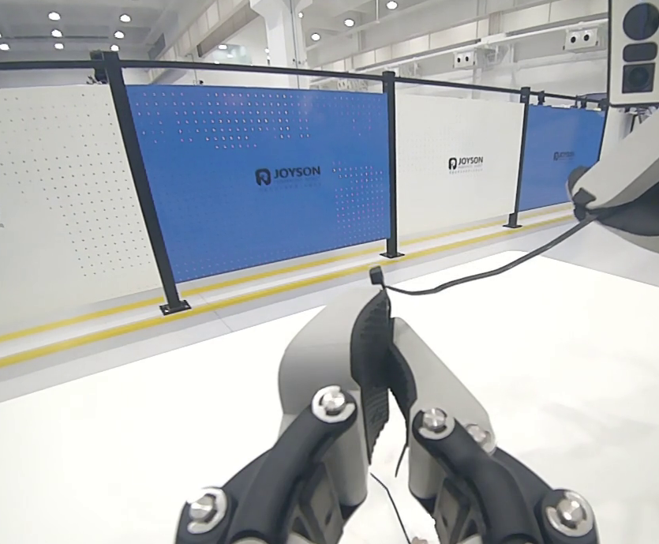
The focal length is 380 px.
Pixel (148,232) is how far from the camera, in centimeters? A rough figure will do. 191 cm
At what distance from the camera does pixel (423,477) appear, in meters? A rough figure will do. 0.08 m
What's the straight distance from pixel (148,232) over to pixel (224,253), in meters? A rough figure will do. 0.38 m
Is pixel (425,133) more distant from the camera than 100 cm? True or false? true
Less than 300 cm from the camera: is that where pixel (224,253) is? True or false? true
